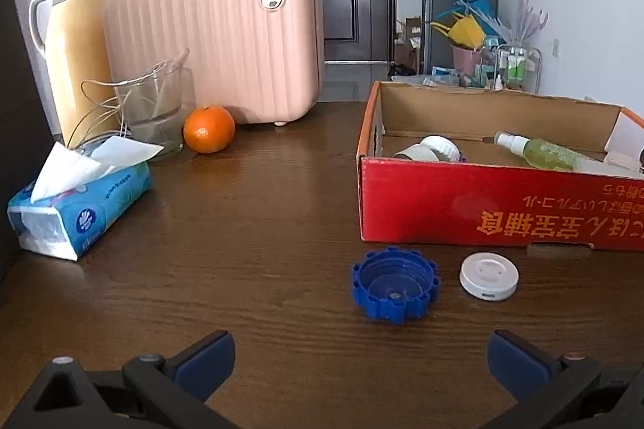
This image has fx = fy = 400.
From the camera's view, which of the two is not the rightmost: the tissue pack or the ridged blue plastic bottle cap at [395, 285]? the tissue pack
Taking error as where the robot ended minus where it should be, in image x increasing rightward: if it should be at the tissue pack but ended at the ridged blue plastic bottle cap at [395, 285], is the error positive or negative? positive
